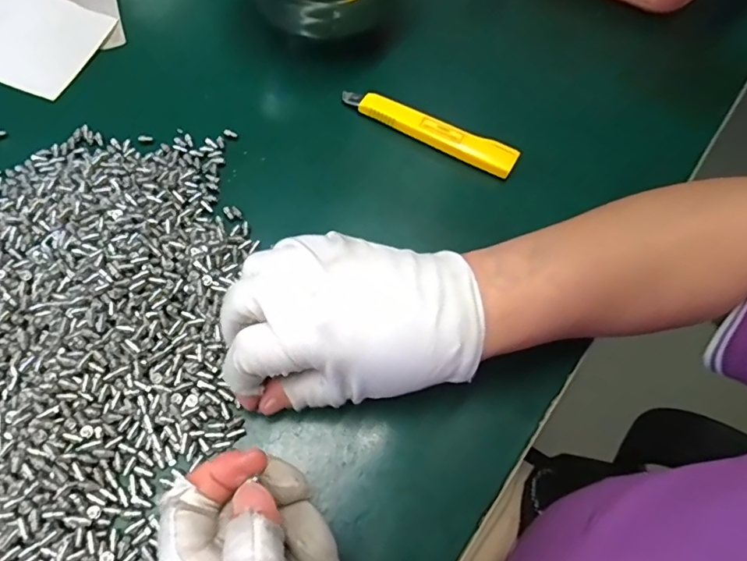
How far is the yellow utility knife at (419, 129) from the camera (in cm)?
34.6
